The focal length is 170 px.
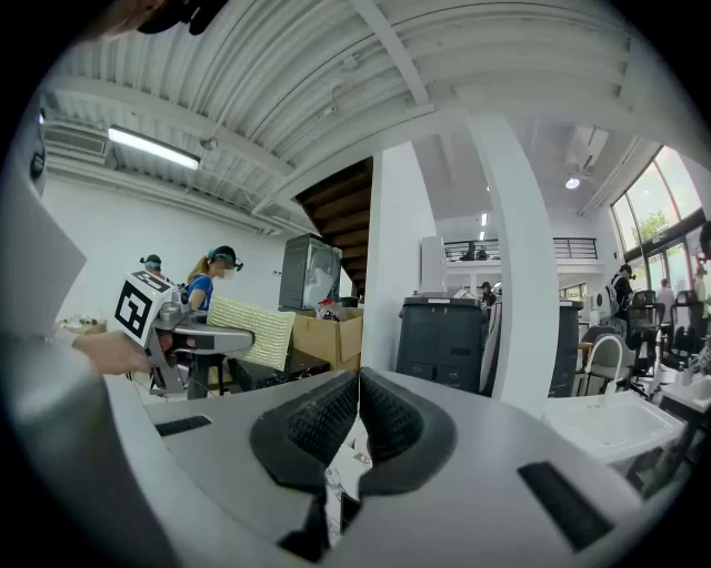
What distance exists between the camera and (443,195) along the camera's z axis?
3739mm

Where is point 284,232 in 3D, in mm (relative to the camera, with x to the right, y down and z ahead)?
(-1610, -1157, 3448)

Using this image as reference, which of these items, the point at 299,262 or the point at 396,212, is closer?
the point at 396,212

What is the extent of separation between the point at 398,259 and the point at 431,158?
276.0 cm

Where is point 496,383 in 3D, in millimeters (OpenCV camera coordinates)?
(705, 505, 639)

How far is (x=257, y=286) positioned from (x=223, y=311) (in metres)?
3.587

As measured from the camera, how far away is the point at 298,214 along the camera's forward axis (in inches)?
115.82

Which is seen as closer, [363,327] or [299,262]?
[363,327]

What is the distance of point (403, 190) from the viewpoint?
1833mm

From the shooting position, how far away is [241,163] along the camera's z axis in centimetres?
172.2

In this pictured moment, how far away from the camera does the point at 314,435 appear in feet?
0.198

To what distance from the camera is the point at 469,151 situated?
7.562 ft

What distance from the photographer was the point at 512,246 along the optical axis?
0.579 metres

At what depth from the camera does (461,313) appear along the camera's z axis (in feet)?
3.117

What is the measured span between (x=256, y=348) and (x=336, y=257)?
2.046 metres

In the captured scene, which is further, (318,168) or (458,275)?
(458,275)

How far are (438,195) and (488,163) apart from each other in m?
3.743

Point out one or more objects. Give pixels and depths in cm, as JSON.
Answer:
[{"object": "scrubber", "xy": [270, 341], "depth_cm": 23.2}]
